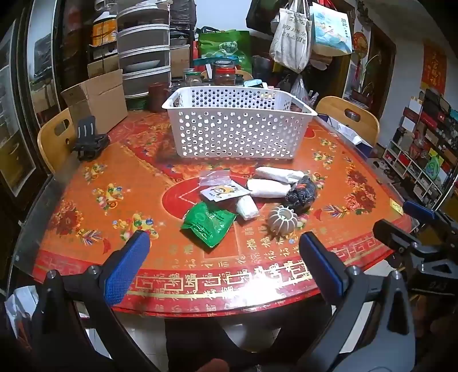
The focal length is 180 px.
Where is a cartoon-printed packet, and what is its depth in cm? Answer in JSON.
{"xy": [222, 192], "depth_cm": 26.7}
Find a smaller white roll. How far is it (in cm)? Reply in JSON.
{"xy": [248, 207], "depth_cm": 25.1}
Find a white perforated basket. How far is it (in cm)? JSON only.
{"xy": [240, 123], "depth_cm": 30.2}
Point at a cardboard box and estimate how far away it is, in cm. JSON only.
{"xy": [97, 97], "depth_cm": 38.9}
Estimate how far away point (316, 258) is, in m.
0.081
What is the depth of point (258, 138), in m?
0.328
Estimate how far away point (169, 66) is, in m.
0.634
